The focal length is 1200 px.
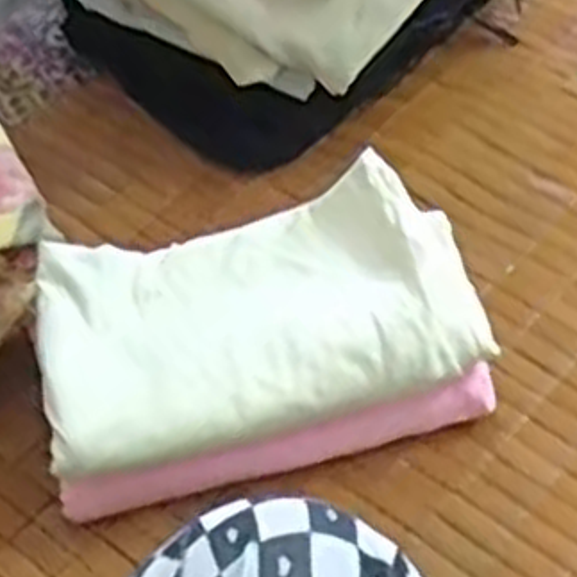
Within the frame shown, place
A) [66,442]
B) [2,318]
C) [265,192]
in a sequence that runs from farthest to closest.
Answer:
[265,192] → [2,318] → [66,442]

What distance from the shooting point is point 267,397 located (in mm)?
604

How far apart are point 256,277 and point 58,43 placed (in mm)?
328

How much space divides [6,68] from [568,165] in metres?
0.417

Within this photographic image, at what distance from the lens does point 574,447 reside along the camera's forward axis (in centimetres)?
65.9

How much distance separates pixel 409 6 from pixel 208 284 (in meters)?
0.248

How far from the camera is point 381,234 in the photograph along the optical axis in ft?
2.112

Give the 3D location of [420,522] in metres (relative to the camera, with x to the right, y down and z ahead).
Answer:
(0.069, 0.122, 0.637)

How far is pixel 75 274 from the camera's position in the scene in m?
0.654

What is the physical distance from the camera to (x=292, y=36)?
2.414 ft

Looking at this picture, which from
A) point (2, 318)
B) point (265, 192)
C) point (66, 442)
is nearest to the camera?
point (66, 442)

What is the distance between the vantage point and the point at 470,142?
0.801 meters

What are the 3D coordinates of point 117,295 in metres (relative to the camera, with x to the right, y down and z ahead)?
(-0.092, 0.003, 0.659)

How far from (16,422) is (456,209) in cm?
29.3

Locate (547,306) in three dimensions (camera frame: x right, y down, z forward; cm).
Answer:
(15.6, 1.1, 71.8)

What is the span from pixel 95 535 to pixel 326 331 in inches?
6.59

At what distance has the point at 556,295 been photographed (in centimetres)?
72.4

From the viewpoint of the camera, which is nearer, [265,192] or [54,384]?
[54,384]

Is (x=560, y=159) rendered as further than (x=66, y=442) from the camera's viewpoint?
Yes

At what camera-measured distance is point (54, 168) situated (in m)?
0.832

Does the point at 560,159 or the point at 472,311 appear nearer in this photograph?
the point at 472,311

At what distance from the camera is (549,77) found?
0.849 metres

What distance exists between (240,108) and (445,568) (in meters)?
0.314
